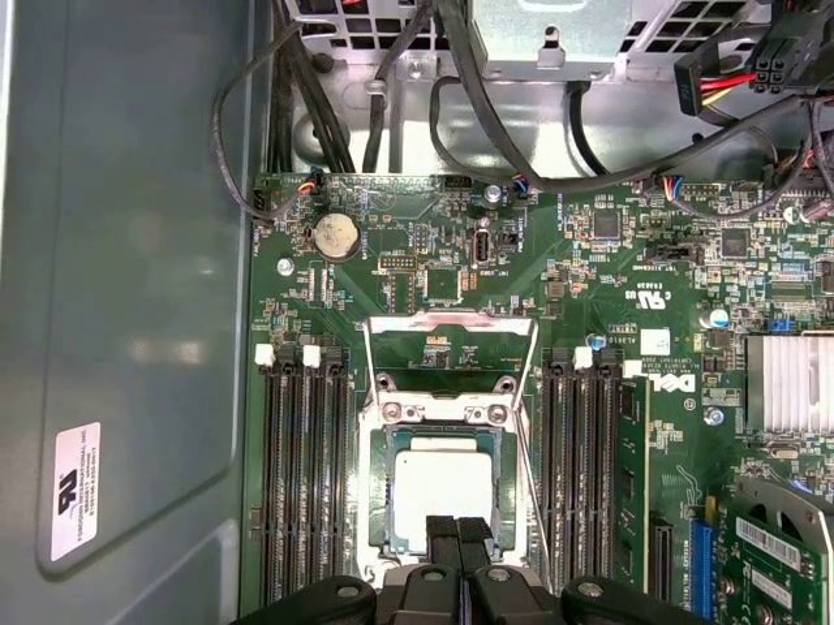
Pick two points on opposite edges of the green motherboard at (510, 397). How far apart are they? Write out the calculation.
Real span ≈ 22.5 cm
Edge pixels: (247, 392), (746, 402)
Apparent span = sqrt((746 - 247)^2 + (402 - 392)^2) = 499 px
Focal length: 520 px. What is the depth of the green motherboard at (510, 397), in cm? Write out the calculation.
Depth = focal length * real span / apparent span = 520 * 22.5 / 499 = 23.4 cm
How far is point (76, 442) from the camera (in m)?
0.126
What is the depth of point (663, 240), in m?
0.234
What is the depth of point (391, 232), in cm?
23.7
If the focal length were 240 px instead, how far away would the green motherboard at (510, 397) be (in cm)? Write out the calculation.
Depth = focal length * real span / apparent span = 240 * 22.5 / 499 = 10.8 cm
